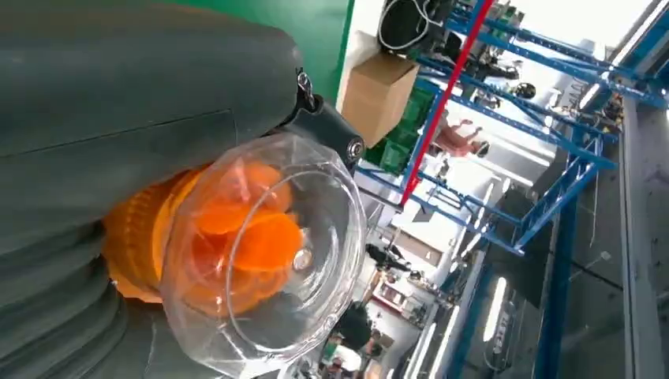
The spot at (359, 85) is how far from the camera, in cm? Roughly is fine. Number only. 93
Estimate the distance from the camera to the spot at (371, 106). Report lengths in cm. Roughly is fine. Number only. 95
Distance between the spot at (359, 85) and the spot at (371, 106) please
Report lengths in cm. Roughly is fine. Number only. 7
